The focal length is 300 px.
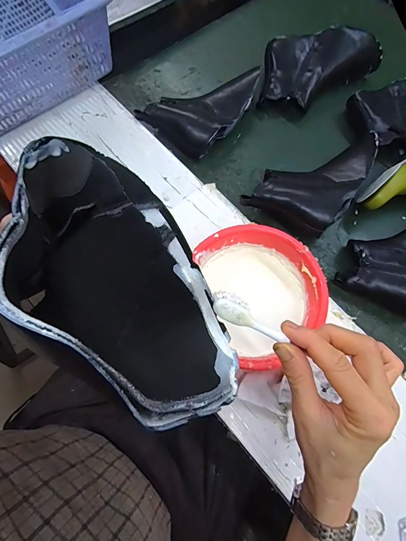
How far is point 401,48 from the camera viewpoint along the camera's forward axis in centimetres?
74.2

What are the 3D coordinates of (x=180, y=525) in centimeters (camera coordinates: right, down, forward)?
(-2.8, 32.1, 38.2)

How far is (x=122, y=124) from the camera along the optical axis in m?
0.571

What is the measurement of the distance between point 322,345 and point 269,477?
10.54 inches

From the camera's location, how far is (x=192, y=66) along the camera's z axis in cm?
69.1

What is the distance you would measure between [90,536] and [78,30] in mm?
632

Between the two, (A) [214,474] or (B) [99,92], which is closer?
(A) [214,474]

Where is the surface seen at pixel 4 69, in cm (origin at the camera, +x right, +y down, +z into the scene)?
(-30.4, -30.8, 46.5)

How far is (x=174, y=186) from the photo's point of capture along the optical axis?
530mm

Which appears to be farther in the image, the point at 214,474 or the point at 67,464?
the point at 214,474

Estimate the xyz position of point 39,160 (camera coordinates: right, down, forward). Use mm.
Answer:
(-122, -82, 228)

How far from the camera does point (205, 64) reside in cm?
69.9

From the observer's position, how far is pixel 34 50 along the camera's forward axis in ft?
1.512

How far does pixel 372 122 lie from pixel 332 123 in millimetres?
83

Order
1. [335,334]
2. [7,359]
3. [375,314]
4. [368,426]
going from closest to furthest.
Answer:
[368,426] → [335,334] → [375,314] → [7,359]

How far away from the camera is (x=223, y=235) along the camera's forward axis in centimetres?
43.0

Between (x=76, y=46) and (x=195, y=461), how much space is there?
0.675m

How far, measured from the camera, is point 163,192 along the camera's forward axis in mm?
529

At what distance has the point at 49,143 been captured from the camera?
226 mm

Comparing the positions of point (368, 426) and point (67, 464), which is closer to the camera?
point (368, 426)

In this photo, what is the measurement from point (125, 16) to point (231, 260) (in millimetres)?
637

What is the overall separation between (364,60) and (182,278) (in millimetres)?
736

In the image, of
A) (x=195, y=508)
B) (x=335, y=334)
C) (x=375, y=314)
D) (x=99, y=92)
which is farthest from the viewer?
(x=99, y=92)
